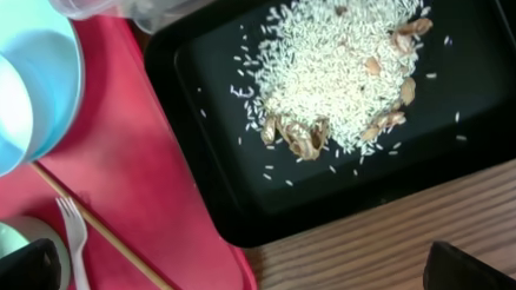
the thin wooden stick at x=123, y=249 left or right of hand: left
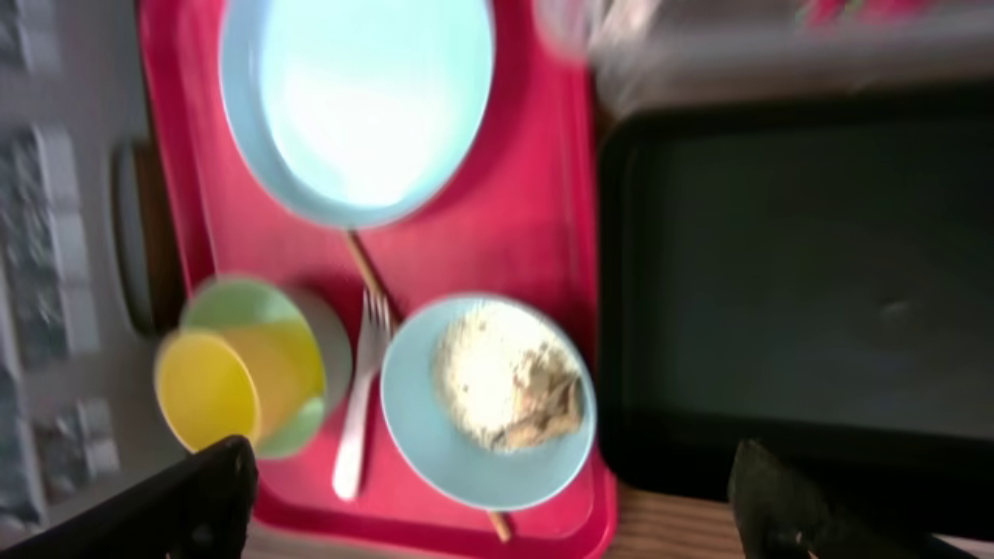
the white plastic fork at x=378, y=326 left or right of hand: left
